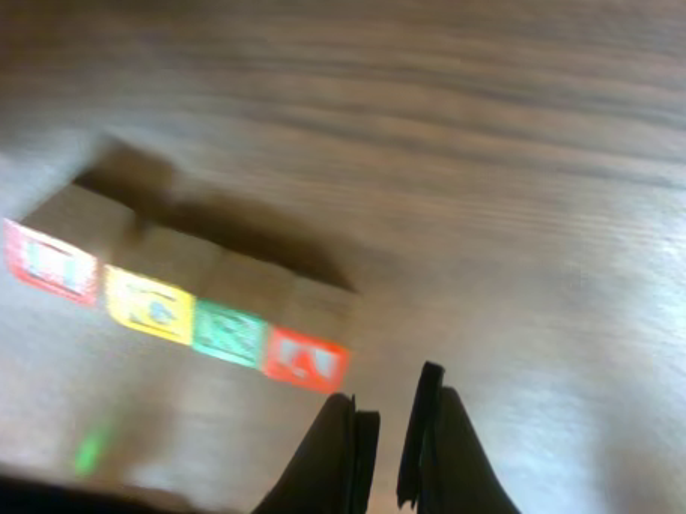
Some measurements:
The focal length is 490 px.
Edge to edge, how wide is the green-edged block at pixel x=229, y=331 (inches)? 1.1 inches
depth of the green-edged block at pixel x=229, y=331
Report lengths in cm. 18.4 centimetres
